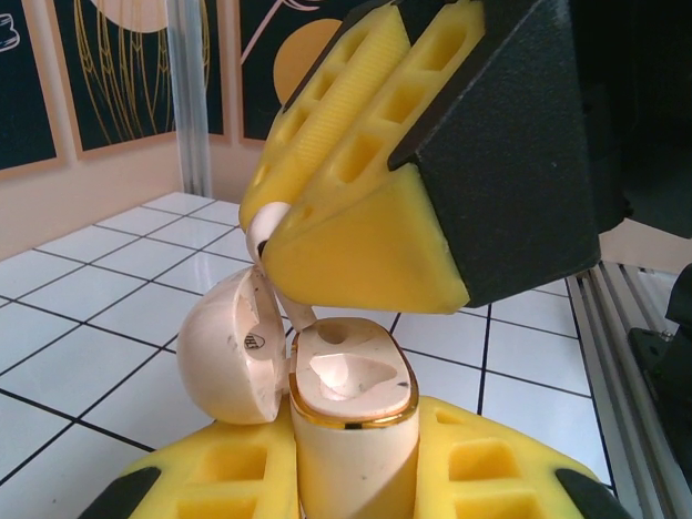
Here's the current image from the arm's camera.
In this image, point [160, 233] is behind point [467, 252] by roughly 59.0 cm.
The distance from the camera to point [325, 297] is 8.9 cm.
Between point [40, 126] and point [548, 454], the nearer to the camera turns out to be point [548, 454].
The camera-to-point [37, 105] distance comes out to 56.1 cm.
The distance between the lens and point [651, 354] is 46.4 cm.
